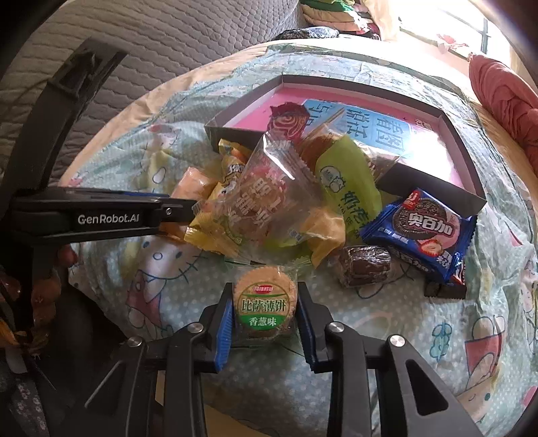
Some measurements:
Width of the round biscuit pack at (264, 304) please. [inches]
In reality, the round biscuit pack at (264, 304) is 1.2in wide.
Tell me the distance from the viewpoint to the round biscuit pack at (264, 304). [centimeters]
In this image, the depth of the round biscuit pack at (264, 304) is roughly 9.7cm.
